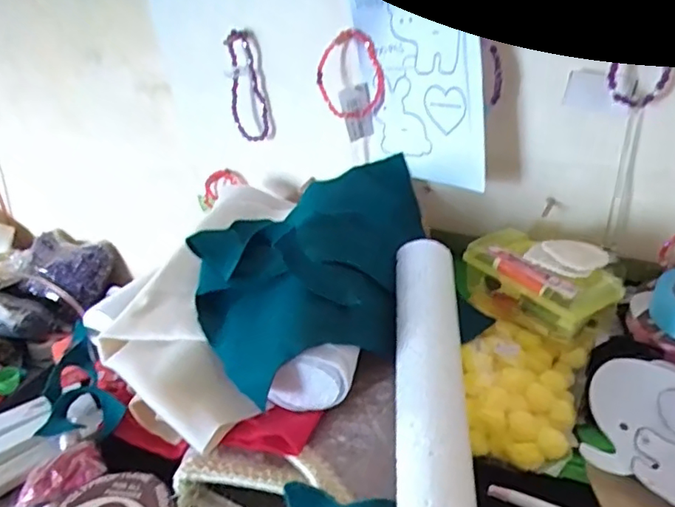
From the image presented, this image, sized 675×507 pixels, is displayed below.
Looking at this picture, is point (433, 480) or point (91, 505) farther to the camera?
point (91, 505)

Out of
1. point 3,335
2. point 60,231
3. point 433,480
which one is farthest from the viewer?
point 60,231

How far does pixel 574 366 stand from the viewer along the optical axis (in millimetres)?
478

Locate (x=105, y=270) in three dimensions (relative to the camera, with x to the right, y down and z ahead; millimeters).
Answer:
(-412, 31, 1006)

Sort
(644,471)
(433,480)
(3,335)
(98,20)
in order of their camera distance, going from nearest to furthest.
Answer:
(433,480) < (644,471) < (98,20) < (3,335)

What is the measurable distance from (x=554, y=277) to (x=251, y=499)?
29.7 cm

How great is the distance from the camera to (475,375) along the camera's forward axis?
0.461 m

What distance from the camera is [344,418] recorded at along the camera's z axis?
0.433 metres

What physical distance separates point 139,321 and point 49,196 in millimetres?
675

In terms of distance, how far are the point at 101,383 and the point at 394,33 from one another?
1.475 ft

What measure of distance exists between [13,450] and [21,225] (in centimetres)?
72.6

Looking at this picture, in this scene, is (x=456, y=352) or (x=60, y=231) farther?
(x=60, y=231)

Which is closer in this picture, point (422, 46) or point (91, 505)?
point (91, 505)

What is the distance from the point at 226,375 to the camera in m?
0.445

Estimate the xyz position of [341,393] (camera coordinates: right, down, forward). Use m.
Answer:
(0.003, 0.106, 0.428)

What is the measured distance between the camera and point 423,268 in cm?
49.2

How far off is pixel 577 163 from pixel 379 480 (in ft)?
1.131

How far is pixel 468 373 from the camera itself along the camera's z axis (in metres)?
0.465

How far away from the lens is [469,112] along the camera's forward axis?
0.518 meters

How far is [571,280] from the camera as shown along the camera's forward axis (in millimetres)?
463

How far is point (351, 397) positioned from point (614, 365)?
0.698ft

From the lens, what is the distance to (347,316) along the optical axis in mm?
447

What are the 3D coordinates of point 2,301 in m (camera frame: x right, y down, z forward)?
(-0.551, 0.080, 0.930)
